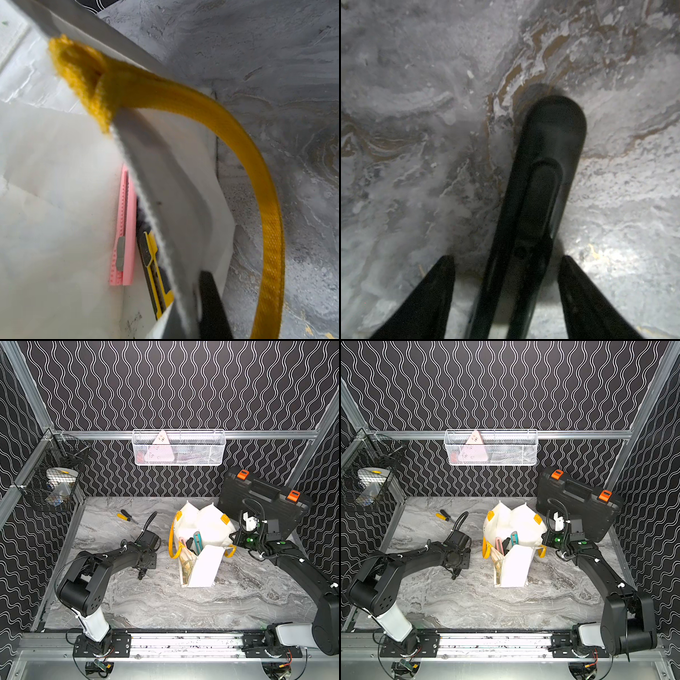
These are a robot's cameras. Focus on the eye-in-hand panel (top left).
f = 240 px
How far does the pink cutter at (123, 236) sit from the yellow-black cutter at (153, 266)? 59 mm
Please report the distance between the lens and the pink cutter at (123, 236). 329 mm
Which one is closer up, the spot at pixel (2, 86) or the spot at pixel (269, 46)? the spot at pixel (2, 86)
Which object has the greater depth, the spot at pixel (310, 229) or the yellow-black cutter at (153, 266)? the yellow-black cutter at (153, 266)
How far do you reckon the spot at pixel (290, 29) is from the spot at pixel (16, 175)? 329 mm
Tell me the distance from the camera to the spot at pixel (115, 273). 329 mm
